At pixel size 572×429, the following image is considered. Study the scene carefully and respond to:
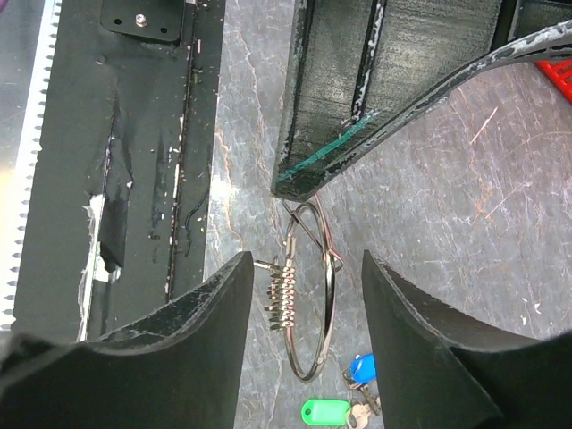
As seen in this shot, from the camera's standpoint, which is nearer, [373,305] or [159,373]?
[159,373]

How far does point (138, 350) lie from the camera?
0.200 feet

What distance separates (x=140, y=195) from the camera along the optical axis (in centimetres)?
34.9

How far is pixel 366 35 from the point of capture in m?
0.11

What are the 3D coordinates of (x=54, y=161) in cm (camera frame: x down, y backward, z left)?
(-4.5, -33.5, 19.4)

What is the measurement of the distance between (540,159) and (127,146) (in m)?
0.47

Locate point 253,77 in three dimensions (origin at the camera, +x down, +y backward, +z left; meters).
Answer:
(-0.139, -0.393, 0.032)

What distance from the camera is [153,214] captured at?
34.8 cm

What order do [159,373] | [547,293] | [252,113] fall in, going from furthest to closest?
[547,293], [252,113], [159,373]

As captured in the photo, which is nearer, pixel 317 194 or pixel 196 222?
pixel 196 222

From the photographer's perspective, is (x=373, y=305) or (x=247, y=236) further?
(x=247, y=236)

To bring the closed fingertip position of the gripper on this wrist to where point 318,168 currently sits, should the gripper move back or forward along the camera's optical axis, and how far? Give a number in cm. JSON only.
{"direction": "back", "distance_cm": 2.2}

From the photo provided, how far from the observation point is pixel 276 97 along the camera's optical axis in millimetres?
394

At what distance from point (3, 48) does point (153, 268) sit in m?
0.23

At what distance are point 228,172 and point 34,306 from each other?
19.0 cm

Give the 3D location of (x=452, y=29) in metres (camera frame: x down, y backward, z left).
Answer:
(-0.055, -0.110, -0.049)

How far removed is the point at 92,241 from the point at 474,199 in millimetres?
388

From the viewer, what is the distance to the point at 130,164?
35.0cm

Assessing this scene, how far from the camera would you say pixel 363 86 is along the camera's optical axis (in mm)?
118

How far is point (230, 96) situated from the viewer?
1.260ft

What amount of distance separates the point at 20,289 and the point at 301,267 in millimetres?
230

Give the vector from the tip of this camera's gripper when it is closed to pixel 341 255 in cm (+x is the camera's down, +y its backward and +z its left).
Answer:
(2.2, -22.9, -4.7)

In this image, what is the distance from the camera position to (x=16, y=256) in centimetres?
31.8

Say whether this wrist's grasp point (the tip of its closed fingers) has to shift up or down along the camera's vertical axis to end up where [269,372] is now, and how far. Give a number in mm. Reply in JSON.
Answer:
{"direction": "down", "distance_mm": 124}

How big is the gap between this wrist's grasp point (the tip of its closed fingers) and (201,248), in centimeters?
22.3

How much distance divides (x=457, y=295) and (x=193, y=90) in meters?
0.34

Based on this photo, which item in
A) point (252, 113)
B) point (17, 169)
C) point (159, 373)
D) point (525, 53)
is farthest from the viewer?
point (252, 113)
